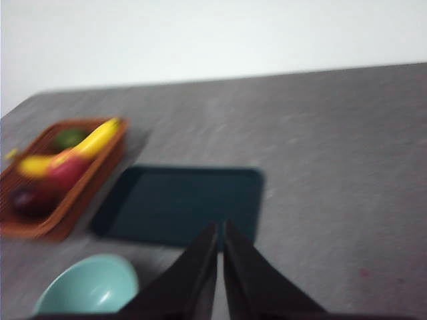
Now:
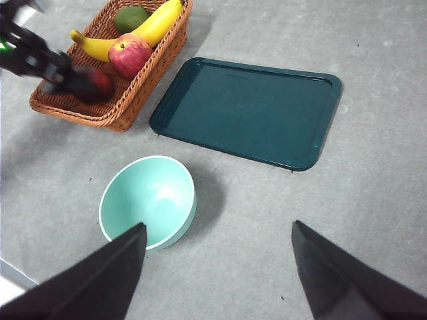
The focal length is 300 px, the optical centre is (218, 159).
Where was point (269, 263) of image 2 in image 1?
out of view
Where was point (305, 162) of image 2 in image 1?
hidden
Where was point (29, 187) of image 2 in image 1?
out of view
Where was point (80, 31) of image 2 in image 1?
[17, 154]
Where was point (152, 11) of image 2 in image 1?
[90, 131]
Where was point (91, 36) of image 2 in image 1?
[28, 158]
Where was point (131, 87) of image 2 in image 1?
[68, 196]
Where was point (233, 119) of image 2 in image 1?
[173, 215]
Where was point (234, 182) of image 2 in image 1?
hidden
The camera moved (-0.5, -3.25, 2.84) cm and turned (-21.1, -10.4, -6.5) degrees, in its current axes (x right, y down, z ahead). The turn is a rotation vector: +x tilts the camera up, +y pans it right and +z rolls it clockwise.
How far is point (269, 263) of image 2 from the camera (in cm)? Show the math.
Same point in image 1: out of view, so can't triangulate
Estimated depth ≈ 33.9 cm
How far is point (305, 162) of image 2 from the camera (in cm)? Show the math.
Same point in image 1: hidden, so can't triangulate
Estimated depth ≈ 38.2 cm
